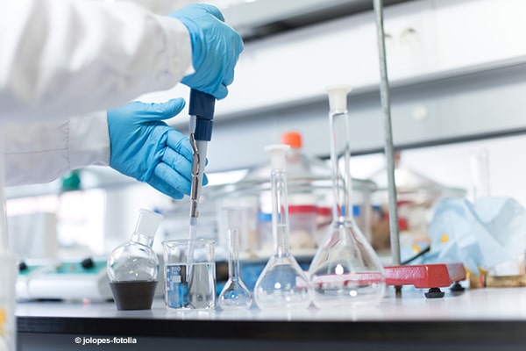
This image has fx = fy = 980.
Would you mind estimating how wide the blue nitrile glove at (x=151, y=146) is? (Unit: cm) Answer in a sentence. Width-wise, the blue nitrile glove at (x=151, y=146) comes in at 11.8 centimetres.
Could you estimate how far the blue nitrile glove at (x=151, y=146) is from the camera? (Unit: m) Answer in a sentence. The range from the camera to the blue nitrile glove at (x=151, y=146) is 1.213 metres.
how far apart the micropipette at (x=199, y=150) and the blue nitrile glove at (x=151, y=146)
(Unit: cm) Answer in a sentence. The distance separating the micropipette at (x=199, y=150) and the blue nitrile glove at (x=151, y=146) is roughly 13.7 centimetres.
